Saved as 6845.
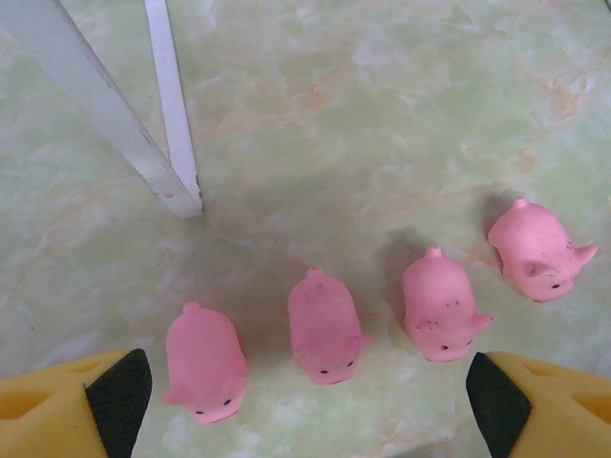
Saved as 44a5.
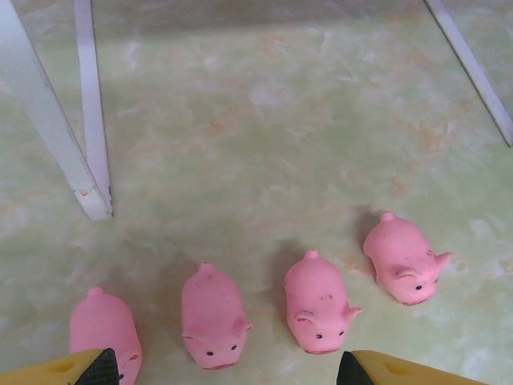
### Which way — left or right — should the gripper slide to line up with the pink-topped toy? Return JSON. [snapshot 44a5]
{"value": "right"}

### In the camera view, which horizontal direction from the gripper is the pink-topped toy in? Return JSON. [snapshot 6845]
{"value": "right"}

